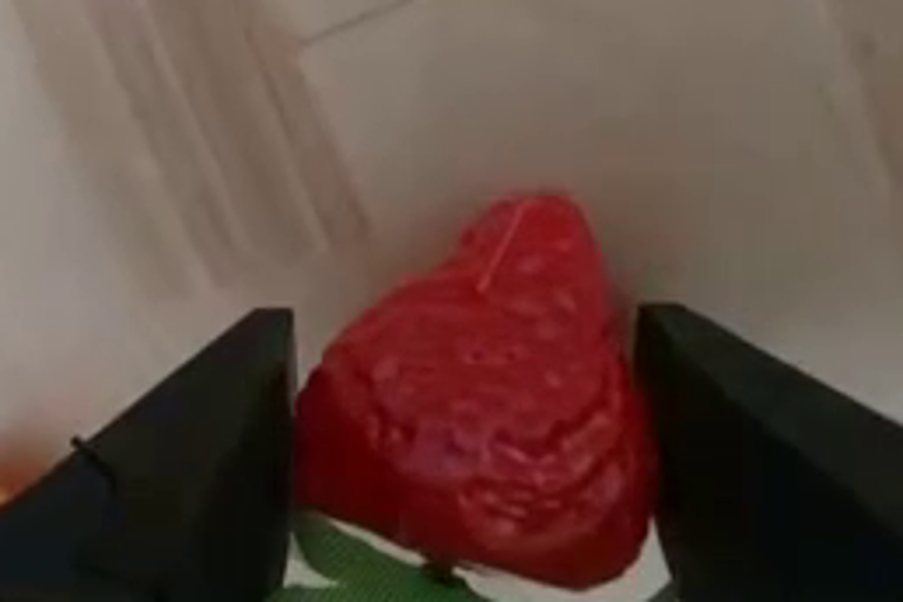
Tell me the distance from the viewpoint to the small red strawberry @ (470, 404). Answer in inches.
3.5 inches
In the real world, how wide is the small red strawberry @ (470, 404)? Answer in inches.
1.1 inches
